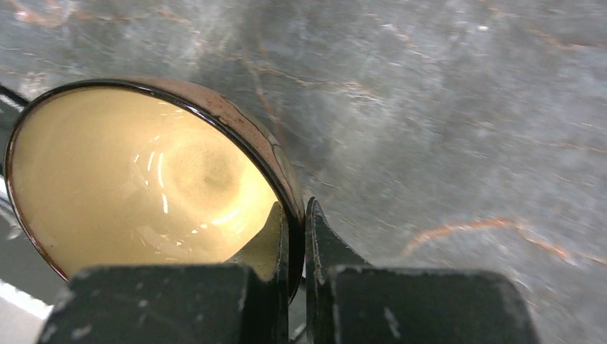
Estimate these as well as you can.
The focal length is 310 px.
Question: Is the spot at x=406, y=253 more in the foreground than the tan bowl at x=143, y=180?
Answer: no

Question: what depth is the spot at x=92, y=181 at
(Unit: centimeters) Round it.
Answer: Estimated at 15 centimeters.

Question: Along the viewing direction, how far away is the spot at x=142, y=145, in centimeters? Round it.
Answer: 16 centimeters, roughly.

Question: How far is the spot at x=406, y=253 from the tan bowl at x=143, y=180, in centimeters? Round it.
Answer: approx 17 centimeters

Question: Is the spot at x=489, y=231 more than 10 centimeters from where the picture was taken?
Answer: yes

